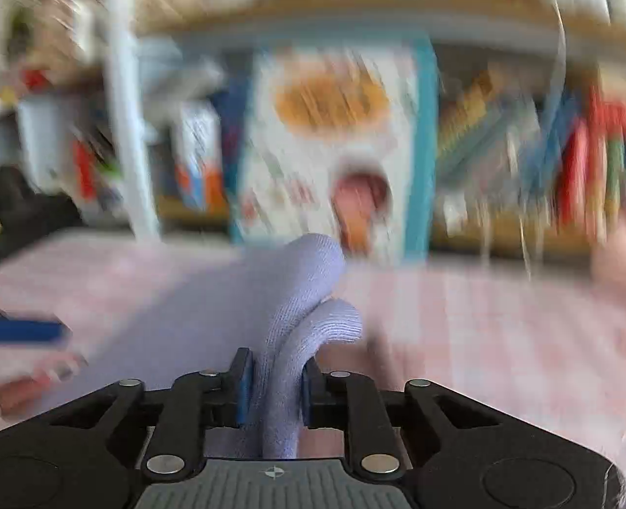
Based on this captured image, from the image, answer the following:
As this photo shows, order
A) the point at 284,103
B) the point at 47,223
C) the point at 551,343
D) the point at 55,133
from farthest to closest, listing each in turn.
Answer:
1. the point at 55,133
2. the point at 47,223
3. the point at 284,103
4. the point at 551,343

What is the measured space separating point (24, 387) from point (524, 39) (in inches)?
27.81

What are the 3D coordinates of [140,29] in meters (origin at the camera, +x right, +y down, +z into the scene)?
(-0.245, -0.342, 0.425)

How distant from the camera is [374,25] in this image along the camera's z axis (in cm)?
45.0

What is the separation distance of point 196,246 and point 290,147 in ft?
0.61

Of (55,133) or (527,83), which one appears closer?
(527,83)

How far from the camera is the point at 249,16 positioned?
16.86 inches

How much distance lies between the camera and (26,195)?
51.0 centimetres

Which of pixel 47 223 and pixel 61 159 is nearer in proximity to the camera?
pixel 47 223

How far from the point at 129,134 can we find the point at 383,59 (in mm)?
374

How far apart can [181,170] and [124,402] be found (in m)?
0.49

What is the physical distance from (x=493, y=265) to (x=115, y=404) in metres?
0.42

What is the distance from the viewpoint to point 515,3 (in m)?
0.30

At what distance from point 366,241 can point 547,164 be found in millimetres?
292

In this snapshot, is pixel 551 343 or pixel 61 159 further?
pixel 61 159

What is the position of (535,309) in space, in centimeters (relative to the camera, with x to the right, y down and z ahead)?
(22.3, 5.0, 31.2)

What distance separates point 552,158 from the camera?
418 millimetres

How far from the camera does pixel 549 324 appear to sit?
286 mm

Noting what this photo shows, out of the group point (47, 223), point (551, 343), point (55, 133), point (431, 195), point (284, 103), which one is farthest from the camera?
point (55, 133)

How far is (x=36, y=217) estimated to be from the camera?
52.6cm

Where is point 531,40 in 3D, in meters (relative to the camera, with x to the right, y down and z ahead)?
(0.323, -0.307, 0.389)

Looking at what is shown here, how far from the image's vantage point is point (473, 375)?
0.24 m

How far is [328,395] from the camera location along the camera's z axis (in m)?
0.10
